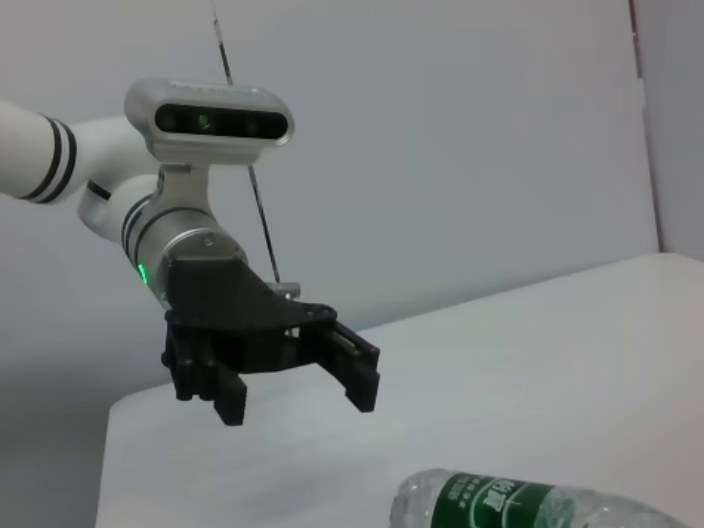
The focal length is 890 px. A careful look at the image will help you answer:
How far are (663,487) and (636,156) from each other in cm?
49.3

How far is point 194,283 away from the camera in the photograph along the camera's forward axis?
494mm

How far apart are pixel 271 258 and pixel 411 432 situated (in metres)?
0.306

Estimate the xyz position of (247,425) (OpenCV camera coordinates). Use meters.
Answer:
(-0.087, 0.134, 0.741)

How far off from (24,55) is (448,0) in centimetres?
40.1

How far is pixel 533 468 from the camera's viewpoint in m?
0.583

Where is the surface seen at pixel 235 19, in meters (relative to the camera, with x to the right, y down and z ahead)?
(-0.109, -0.230, 0.847)

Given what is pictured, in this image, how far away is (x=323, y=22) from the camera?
33.90 inches

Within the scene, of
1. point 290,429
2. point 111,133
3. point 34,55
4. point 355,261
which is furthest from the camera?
point 355,261

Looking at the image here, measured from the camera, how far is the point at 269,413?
0.756 meters

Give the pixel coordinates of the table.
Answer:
(283, 380)

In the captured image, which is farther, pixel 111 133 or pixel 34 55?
pixel 34 55

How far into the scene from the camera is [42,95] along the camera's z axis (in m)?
0.826

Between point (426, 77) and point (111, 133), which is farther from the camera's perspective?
point (426, 77)

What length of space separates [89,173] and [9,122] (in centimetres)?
6.4

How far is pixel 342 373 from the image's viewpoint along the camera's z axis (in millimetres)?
484

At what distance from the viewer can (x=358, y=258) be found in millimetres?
926

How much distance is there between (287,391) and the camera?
31.40 inches
